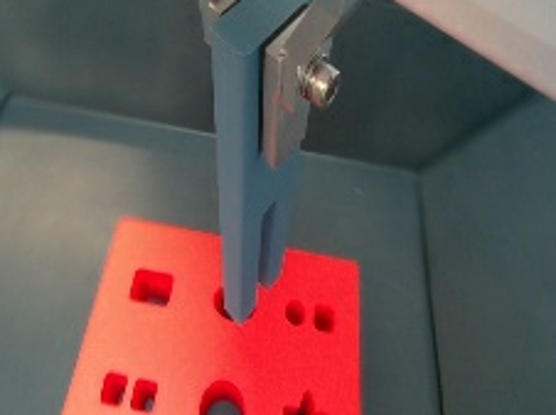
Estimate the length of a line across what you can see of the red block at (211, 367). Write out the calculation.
Real span ≈ 22.5 cm
Opposite edges: (77, 367), (357, 367)
Span in the image = 357 − 77 = 280 px
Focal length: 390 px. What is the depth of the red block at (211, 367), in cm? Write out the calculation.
Distance = focal length × real span ÷ span in the image = 390 × 22.5 ÷ 280 = 31.3 cm
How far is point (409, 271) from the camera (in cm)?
40.7
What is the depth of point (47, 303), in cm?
37.8
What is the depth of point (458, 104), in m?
0.404
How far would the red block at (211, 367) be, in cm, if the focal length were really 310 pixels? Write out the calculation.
Distance = focal length × real span ÷ span in the image = 310 × 22.5 ÷ 280 = 24.9 cm
